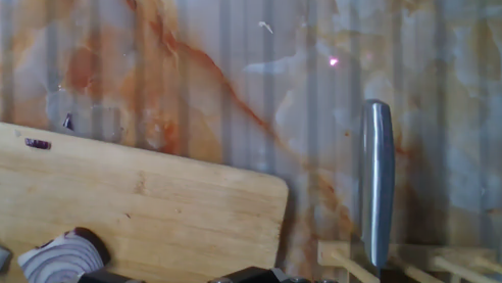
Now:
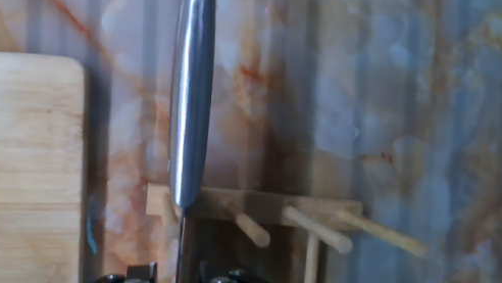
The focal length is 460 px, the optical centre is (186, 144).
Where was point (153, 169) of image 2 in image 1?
[320, 227]
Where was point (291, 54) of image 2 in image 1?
[425, 132]
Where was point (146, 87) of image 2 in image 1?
[311, 164]
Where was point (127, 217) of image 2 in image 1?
[301, 265]
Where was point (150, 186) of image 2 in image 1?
[320, 242]
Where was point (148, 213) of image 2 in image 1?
[320, 263]
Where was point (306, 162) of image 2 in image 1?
[443, 218]
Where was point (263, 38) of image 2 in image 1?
[402, 120]
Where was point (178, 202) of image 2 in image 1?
[374, 265]
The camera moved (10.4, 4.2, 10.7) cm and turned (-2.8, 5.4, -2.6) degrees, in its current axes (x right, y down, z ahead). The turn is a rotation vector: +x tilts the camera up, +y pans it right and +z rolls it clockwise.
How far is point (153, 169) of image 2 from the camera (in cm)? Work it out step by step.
In image 1: (320, 227)
Lens distortion: small
Without the rotation = (320, 227) rotated by (2.8, -5.4, 2.6) degrees = (270, 207)
Shift in x = 270 − 153 = 117 px
Pixels from centre = 270 − 186 = 84 px
Depth = (focal length × move right − pixels from centre × move ahead) ÷ shift = (460 × 10.4 − 84 × 10.7) ÷ 117 = (4784 − 898.8) ÷ 117 = 3885.2 ÷ 117 = 33.2 cm
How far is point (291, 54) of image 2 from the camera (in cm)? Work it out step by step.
In image 1: (425, 132)
Lens distortion: small
Without the rotation = (425, 132) rotated by (2.8, -5.4, 2.6) degrees = (374, 120)
Shift in x = 374 − 291 = 83 px
Pixels from centre = 374 − 186 = 188 px
Depth = (focal length × move right − pixels from centre × move ahead) ÷ shift = (460 × 10.4 − 188 × 10.7) ÷ 83 = (4784 − 2011.6) ÷ 83 = 2772.4 ÷ 83 = 33.4 cm
